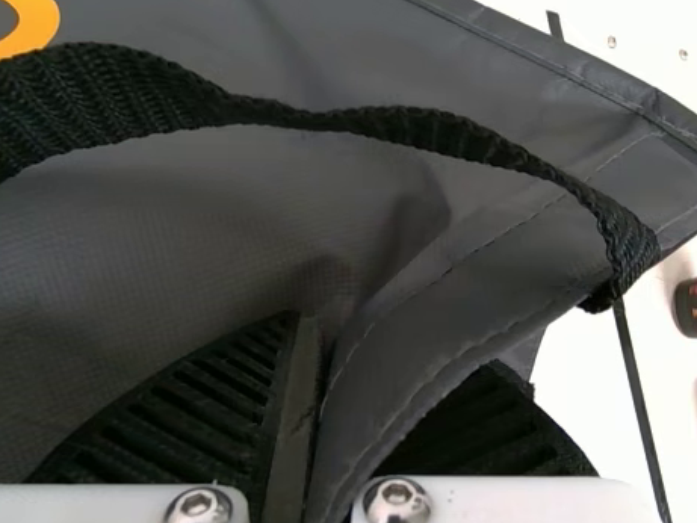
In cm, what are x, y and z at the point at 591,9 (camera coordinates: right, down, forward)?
(24.1, -24.9, 57.5)

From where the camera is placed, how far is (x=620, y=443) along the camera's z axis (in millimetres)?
499

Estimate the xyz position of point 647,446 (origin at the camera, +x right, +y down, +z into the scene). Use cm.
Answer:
(27.1, 16.8, 51.6)

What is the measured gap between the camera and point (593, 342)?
1.656ft

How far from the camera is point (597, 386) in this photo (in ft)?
1.63

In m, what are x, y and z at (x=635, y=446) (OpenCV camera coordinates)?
(0.256, 0.165, 0.508)

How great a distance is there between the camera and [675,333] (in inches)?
22.32

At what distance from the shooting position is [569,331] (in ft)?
1.61

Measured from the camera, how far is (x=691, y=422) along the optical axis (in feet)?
1.82

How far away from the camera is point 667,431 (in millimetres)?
534

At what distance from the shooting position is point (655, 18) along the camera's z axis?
0.62 meters

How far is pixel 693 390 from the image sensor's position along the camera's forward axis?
0.57 meters
